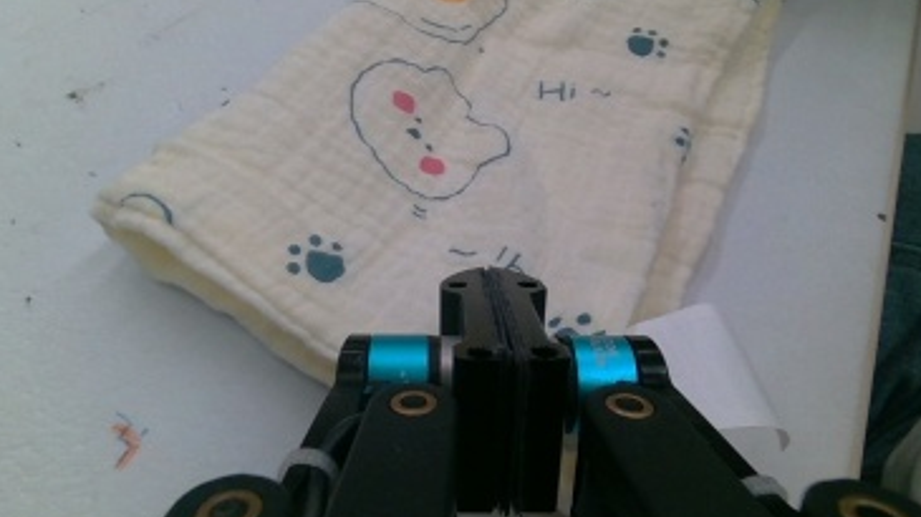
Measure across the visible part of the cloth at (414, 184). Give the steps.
Physical size ≈ 18.7 cm
Opposite edges: (112, 184), (725, 184)
Apparent size = 725 - 112 = 613 px
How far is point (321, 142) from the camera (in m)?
0.173
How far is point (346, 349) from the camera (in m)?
0.086
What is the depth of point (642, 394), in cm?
7.5
